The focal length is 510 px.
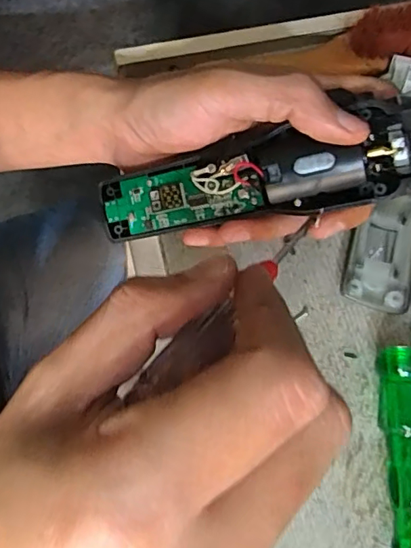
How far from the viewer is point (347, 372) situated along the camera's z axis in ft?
0.915

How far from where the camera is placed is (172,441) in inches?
4.32

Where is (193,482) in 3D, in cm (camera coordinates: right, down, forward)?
(-0.4, 4.2, 10.9)

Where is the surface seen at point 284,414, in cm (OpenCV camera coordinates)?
(1.6, 2.9, 11.5)

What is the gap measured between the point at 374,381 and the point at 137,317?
0.174 meters

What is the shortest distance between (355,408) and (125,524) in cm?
19.1

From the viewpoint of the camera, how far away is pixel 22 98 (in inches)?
11.29

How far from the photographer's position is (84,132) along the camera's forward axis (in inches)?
10.93

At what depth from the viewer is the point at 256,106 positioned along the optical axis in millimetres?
219

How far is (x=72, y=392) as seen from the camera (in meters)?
0.143

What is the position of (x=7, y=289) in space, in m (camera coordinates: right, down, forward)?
(-0.232, 0.016, 0.564)

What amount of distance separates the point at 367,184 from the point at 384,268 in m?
0.073

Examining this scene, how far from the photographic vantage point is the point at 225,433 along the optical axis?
11.1 centimetres

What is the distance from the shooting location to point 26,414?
0.142 metres

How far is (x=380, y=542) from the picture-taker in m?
0.257
